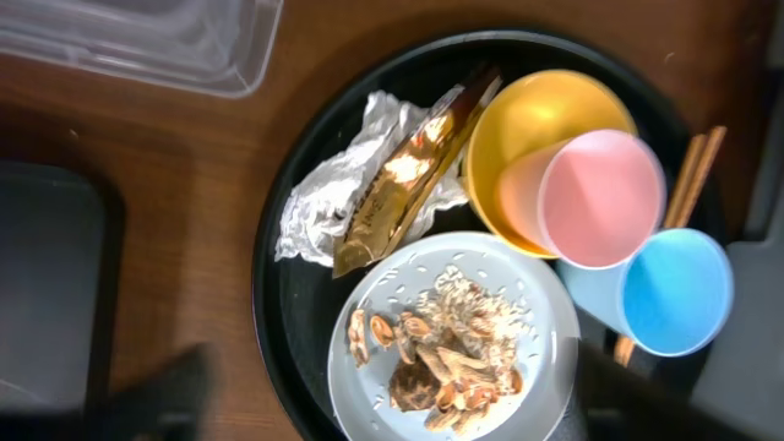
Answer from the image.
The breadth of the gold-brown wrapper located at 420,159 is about 0.036 m.
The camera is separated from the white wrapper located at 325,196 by 0.257 m.
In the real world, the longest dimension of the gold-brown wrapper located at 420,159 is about 0.156 m.
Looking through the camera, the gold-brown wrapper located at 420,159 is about 0.261 m away.
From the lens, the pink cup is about 0.232 m away.
